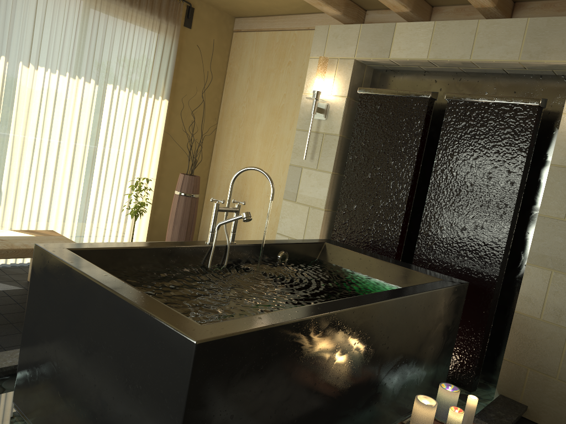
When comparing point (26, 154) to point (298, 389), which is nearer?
point (298, 389)

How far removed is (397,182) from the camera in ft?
11.9

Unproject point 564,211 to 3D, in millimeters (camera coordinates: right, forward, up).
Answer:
(1663, 2901, -43)

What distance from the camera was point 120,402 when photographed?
1580mm

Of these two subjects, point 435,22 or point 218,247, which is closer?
point 218,247

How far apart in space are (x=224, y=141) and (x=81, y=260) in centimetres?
351

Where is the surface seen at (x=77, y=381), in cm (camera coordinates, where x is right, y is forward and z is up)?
(-74, 176, -64)

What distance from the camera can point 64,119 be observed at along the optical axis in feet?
13.4

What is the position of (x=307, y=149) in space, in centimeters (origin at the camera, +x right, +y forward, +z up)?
(20, 403, 45)

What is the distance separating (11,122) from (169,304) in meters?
2.70

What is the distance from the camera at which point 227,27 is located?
522 cm

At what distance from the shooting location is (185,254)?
99.7 inches

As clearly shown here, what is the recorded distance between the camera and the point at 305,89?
4.20 m

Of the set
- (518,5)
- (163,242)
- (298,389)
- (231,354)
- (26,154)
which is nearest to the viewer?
(231,354)

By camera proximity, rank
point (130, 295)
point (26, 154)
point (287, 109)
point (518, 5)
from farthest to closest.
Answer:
point (287, 109)
point (26, 154)
point (518, 5)
point (130, 295)

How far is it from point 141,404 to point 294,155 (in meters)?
2.98

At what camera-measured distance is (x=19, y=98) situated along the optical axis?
3.80 meters

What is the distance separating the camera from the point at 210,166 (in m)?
5.44

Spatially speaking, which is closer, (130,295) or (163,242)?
(130,295)

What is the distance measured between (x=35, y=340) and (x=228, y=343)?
101cm

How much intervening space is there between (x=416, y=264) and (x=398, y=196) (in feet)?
1.66

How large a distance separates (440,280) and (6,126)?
3.36 metres

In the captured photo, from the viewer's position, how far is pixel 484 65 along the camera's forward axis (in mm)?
3336
